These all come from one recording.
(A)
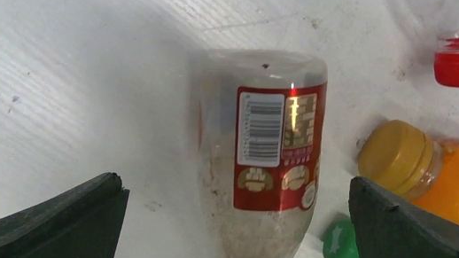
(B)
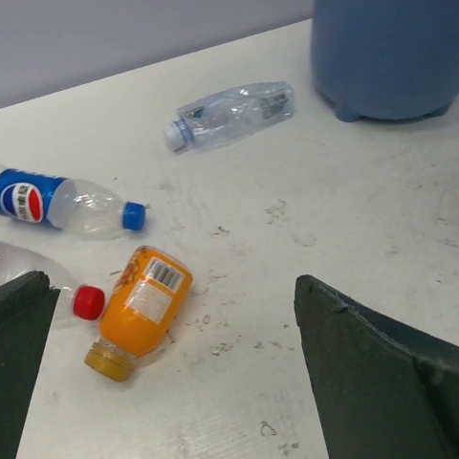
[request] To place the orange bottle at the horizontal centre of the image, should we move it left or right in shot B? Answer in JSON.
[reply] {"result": "right"}
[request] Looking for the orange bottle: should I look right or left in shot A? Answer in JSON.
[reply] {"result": "right"}
